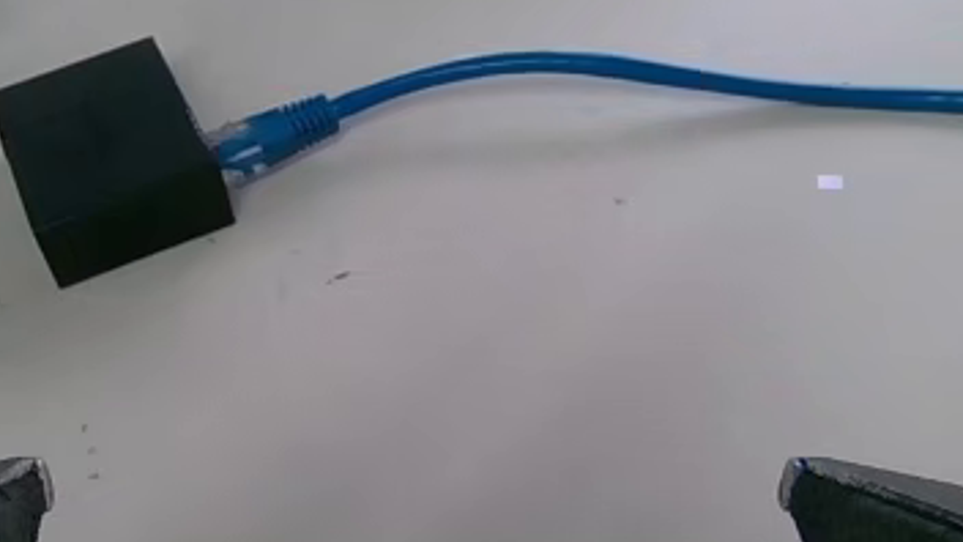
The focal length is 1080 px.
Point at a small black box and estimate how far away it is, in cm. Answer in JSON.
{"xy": [110, 160], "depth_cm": 23.8}
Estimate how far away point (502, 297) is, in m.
0.21
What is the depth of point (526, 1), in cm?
26.7
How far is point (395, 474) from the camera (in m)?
0.19
